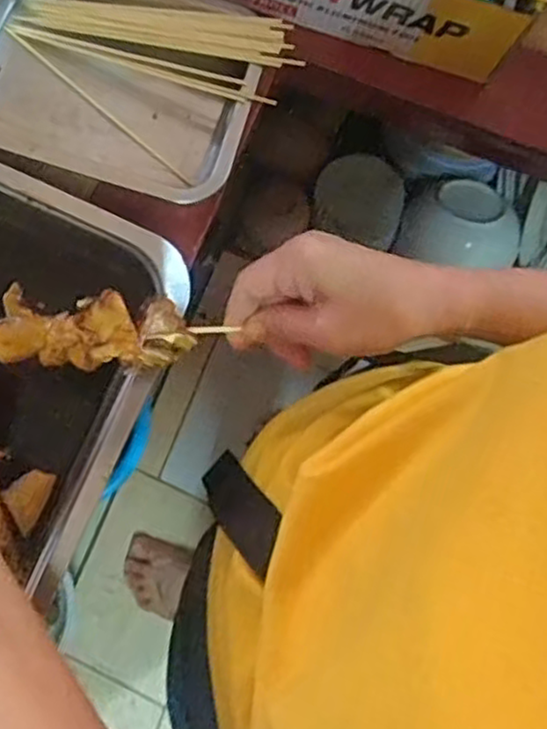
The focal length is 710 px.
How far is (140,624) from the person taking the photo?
50.44 inches

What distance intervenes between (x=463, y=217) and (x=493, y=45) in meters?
0.573

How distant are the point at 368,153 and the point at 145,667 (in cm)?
91.5

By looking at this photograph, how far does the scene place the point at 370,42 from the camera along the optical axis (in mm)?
591

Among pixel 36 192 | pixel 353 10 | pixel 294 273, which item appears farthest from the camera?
pixel 353 10

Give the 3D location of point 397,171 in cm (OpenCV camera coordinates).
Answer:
(21.0, -33.4, 119.3)

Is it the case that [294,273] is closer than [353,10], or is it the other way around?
[294,273]

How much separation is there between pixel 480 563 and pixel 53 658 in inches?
9.02

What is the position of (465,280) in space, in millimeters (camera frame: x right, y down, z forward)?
(102, -50, 402)

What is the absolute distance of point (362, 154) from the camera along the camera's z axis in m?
1.189

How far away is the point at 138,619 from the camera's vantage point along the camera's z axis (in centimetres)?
128.3

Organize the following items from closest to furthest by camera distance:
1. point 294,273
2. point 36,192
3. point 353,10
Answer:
1. point 294,273
2. point 36,192
3. point 353,10

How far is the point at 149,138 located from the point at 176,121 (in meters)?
0.038

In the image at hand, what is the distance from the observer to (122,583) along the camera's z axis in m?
1.292

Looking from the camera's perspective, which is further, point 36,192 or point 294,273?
point 36,192

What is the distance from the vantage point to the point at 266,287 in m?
0.419

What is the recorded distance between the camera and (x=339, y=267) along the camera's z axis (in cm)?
39.5

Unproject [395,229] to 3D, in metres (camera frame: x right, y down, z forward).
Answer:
(0.201, -0.236, 1.205)

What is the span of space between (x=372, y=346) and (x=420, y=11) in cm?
31.0

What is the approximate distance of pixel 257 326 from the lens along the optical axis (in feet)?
1.422

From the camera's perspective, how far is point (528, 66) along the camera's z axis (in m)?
0.617

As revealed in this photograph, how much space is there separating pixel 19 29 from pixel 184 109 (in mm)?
163
